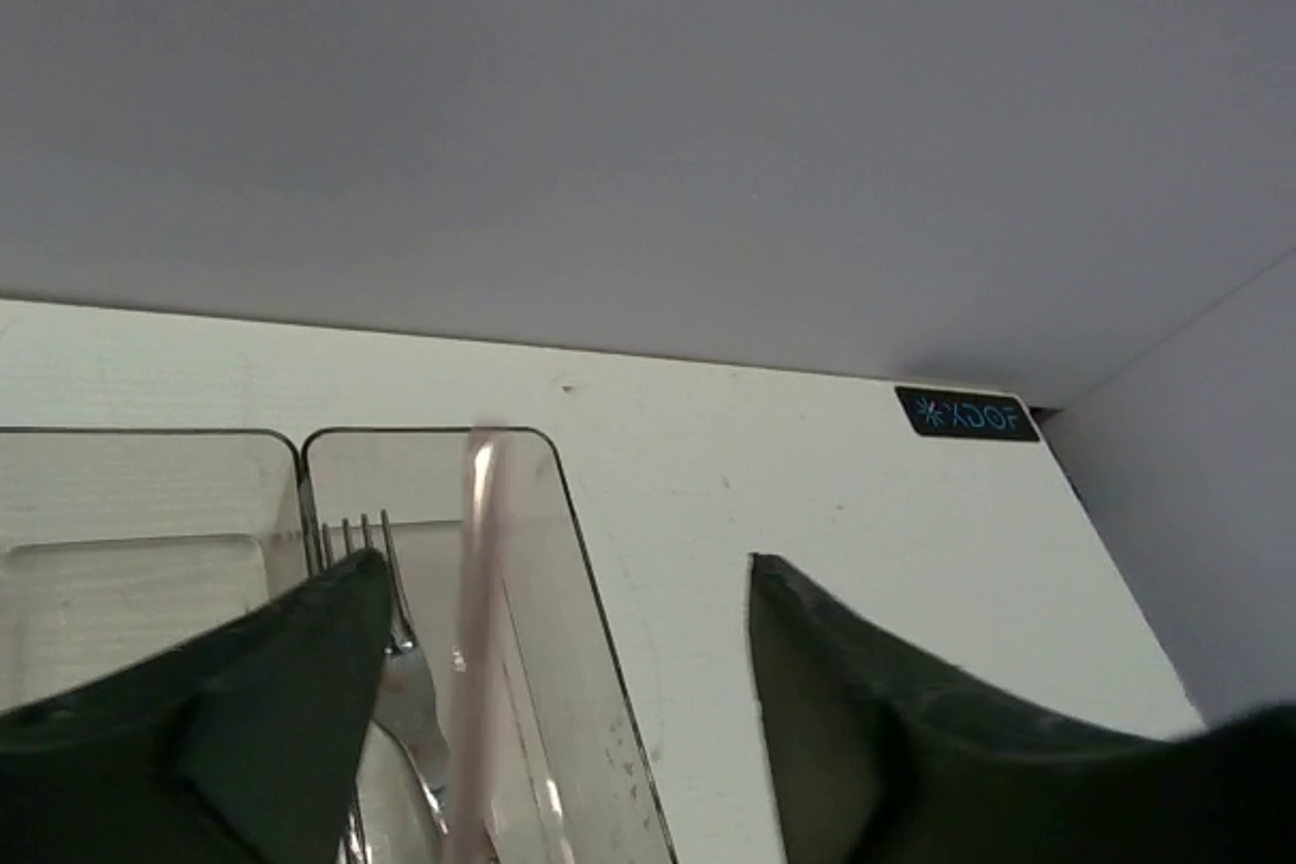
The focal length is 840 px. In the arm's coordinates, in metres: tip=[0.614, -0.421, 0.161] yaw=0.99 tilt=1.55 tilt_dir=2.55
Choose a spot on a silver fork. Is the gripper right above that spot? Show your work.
Silver fork: at (411, 702)
Where the gripper would land: (382, 783)
Error right in the image ≈ 0.004 m
Error up in the image ≈ 0.024 m
Image right, in the arm's axes = (cos(yaw), sin(yaw)) = (cos(0.99), sin(0.99)) = (0.549, 0.836)
Image up, in the arm's axes = (-sin(yaw), cos(yaw)) = (-0.836, 0.549)
Move = error right × image right + error up × image up = 0.004 × (0.549, 0.836) + 0.024 × (-0.836, 0.549) = (-0.018, 0.017) m
New position = tip + move = (0.614, -0.421) + (-0.018, 0.017) = (0.596, -0.404) m
Distance to move = √((-0.018)² + 0.017²) = 0.025 m
Lined up (within 0.02 m)? 0.025 ≥ 0.02, so no
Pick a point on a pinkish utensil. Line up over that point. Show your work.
Pinkish utensil: at (479, 638)
Where the gripper would land: (382, 783)
Error right in the image ≈ 0.023 m
Error up in the image ≈ 0.050 m
Image right, in the arm's axes = (cos(yaw), sin(yaw)) = (cos(0.99), sin(0.99)) = (0.549, 0.836)
Image up, in the arm's axes = (-sin(yaw), cos(yaw)) = (-0.836, 0.549)
Move = error right × image right + error up × image up = 0.023 × (0.549, 0.836) + 0.050 × (-0.836, 0.549) = (-0.029, 0.047) m
New position = tip + move = (0.614, -0.421) + (-0.029, 0.047) = (0.585, -0.374) m
Distance to move = √((-0.029)² + 0.047²) = 0.055 m
Lined up already (within 0.02 m)? 0.055 ≥ 0.02, so no
